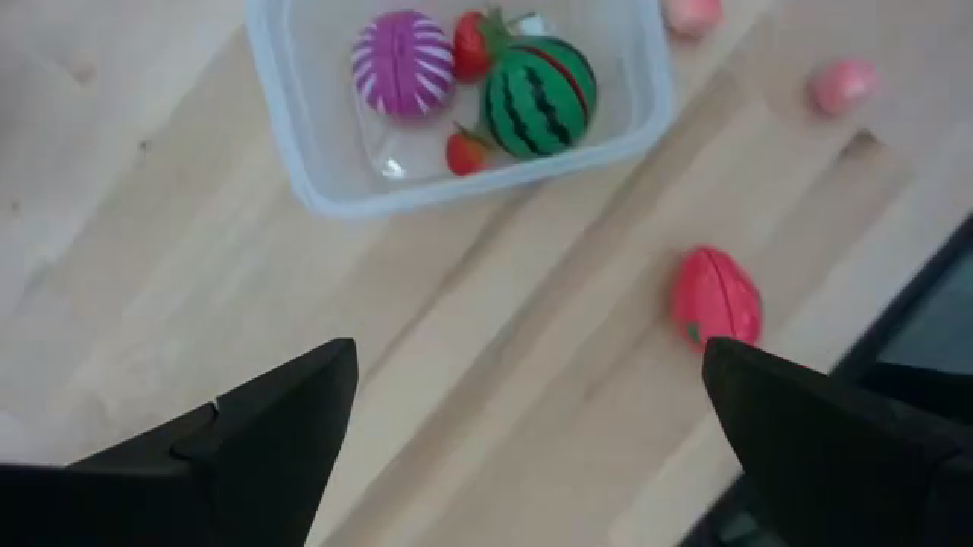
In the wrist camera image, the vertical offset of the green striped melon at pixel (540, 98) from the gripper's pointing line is two inches up.
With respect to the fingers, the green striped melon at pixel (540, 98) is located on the right.
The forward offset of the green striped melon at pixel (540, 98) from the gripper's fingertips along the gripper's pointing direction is six inches.
